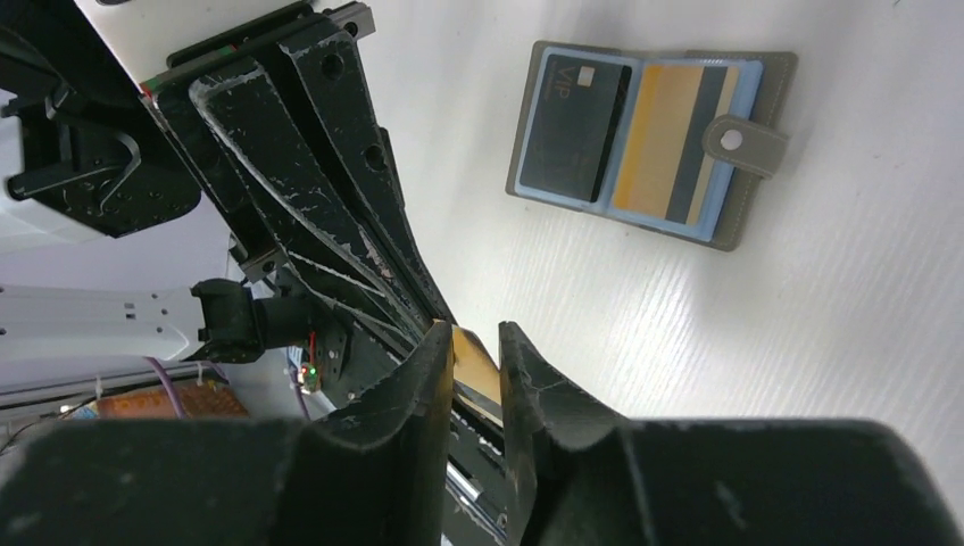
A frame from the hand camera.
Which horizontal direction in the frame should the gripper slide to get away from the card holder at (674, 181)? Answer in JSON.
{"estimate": "left"}
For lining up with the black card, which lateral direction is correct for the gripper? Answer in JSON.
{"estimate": "right"}
